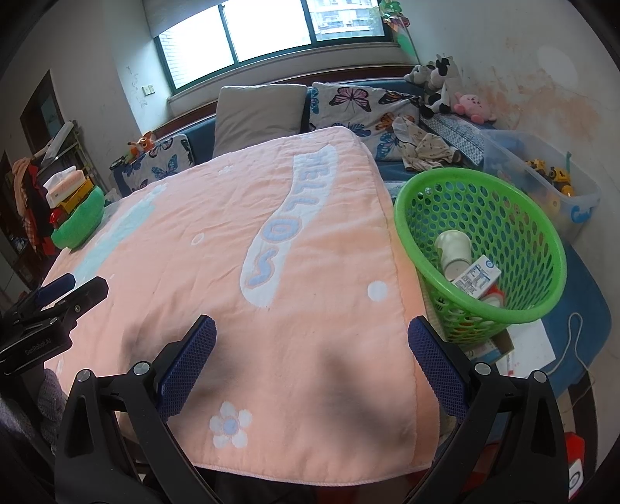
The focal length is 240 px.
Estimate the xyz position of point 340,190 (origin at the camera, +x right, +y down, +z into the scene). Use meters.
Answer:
(0.044, -0.093, 0.364)

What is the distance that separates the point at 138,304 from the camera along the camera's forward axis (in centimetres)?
27.5

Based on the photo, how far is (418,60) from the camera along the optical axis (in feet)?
3.641

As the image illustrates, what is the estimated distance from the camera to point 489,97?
0.716m

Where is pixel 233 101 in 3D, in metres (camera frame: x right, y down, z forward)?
(-0.429, -0.813, 1.075)

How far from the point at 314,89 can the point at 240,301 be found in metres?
1.223

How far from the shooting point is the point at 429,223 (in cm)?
37.9

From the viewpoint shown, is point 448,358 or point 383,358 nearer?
point 448,358

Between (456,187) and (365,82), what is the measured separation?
1174mm

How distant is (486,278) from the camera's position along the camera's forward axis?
10.29 inches

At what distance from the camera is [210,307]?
0.250 meters

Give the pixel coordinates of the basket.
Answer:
[543, 248]

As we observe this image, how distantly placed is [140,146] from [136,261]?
139.3 cm

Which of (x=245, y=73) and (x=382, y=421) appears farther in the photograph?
(x=245, y=73)

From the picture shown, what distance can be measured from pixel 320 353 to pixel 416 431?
10.6cm

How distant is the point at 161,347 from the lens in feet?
0.715

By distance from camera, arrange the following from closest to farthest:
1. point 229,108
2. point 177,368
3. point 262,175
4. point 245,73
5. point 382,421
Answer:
1. point 177,368
2. point 382,421
3. point 262,175
4. point 229,108
5. point 245,73

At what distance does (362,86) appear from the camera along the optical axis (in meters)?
1.030
